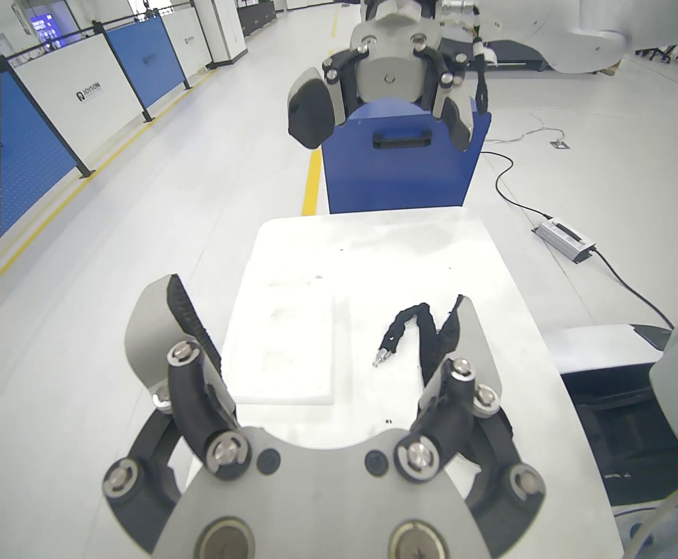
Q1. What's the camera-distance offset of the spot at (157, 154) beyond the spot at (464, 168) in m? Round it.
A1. 2.0 meters

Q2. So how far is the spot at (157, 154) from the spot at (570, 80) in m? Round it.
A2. 5.0 meters

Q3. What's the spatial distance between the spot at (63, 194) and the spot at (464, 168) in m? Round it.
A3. 3.6 meters

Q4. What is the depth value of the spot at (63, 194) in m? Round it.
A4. 2.4 meters

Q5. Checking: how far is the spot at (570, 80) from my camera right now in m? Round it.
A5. 2.8 meters

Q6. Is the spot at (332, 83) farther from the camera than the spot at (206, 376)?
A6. yes

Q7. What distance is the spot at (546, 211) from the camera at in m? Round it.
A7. 1.5 meters

